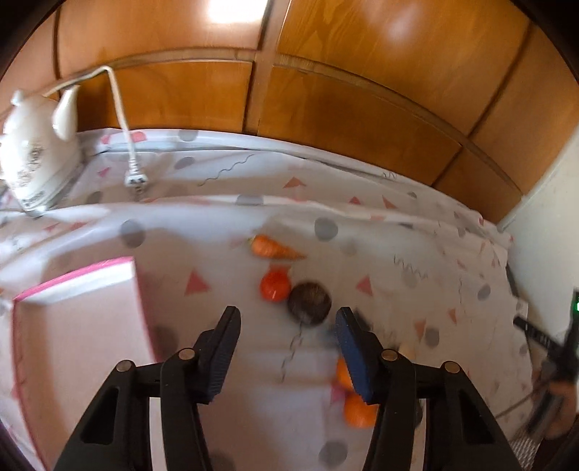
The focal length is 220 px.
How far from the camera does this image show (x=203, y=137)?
27.9 centimetres

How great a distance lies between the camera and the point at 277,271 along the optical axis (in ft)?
0.686

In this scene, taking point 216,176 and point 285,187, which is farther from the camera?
point 285,187

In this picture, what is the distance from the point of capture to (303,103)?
10.62 inches

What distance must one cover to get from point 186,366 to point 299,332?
151mm

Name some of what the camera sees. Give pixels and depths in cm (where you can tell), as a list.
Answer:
- carrot (271, 247): 22.6 cm
- red tomato (274, 286): 20.0 cm
- dark round fruit (309, 302): 19.9 cm
- white kettle (34, 152)
- pink-rimmed tray (75, 274)

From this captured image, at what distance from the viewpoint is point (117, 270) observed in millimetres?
158

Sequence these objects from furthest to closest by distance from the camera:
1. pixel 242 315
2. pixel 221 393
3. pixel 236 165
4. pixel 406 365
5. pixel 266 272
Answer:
pixel 236 165
pixel 266 272
pixel 242 315
pixel 221 393
pixel 406 365

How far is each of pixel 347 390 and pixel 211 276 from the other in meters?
0.173

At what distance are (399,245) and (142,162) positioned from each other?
0.400m

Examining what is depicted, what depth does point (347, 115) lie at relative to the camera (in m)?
0.283

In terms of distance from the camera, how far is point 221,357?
7.5 centimetres

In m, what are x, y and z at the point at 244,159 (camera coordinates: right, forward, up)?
(-0.060, 0.286, 0.129)

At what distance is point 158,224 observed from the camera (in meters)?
0.199

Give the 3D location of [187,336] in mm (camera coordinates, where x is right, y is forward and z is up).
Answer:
(-87, 170, -74)

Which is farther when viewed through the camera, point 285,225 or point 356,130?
point 356,130

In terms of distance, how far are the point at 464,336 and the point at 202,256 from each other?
0.382m

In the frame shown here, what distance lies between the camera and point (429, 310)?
254 mm
